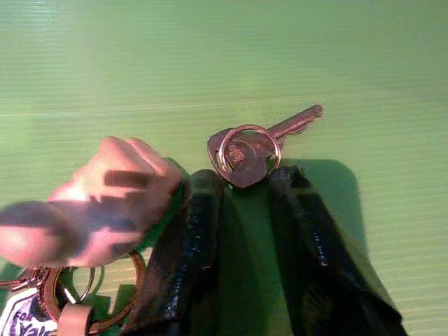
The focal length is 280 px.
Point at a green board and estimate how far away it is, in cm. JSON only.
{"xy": [209, 56], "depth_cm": 13.0}
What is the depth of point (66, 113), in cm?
11.6
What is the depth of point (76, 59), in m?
0.127
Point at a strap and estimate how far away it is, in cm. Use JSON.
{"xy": [71, 315], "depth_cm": 8.3}
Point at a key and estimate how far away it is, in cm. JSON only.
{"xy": [245, 150], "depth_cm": 10.3}
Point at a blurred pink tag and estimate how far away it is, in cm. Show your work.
Pixel: (98, 204)
Opposite edges: (16, 265), (167, 160)
Apparent span = √((167 - 16)² + (265 - 160)²) = 184 px
Physical span ≈ 4.9 cm
Distance from the camera = focal length × physical span / apparent span = 280 × 4.9 / 184 = 7.5 cm
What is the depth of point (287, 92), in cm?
12.4
